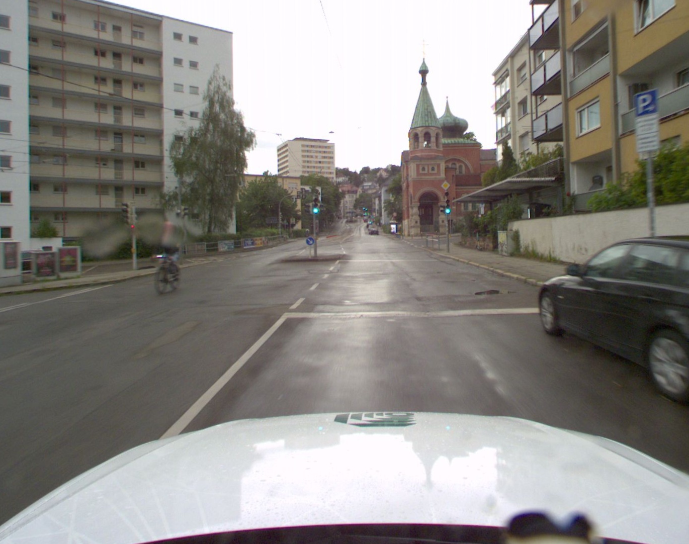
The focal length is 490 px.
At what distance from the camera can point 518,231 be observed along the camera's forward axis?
22.4m

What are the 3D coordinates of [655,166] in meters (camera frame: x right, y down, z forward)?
(8.36, -2.78, 12.47)

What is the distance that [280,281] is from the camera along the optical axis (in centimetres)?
1395

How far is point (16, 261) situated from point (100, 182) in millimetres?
33665

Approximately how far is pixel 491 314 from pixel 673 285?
405 cm

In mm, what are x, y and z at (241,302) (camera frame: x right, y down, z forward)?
(-2074, 602, 10197)

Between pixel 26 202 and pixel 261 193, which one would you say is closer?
pixel 26 202

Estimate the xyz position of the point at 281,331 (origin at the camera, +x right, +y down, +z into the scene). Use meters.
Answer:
(-0.89, 0.83, 7.22)

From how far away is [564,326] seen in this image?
269 inches

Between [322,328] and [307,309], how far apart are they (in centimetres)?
172

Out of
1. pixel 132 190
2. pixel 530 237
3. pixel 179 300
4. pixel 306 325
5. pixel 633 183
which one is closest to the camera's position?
pixel 306 325

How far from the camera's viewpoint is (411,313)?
8.43 meters

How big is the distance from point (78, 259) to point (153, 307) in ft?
39.2

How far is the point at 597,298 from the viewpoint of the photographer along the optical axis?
540 cm

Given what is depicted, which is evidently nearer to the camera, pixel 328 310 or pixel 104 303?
pixel 328 310

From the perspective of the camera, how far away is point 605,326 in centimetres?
527

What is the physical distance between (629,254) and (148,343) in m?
5.96

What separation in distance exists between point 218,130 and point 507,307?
4364 cm

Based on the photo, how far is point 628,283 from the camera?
4.75 meters

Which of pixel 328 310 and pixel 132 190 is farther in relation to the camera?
pixel 132 190

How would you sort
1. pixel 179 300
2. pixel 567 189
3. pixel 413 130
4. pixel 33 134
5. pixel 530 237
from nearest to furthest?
pixel 179 300
pixel 530 237
pixel 567 189
pixel 33 134
pixel 413 130

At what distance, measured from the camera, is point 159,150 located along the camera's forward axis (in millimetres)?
51614

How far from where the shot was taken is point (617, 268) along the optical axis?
16.8ft
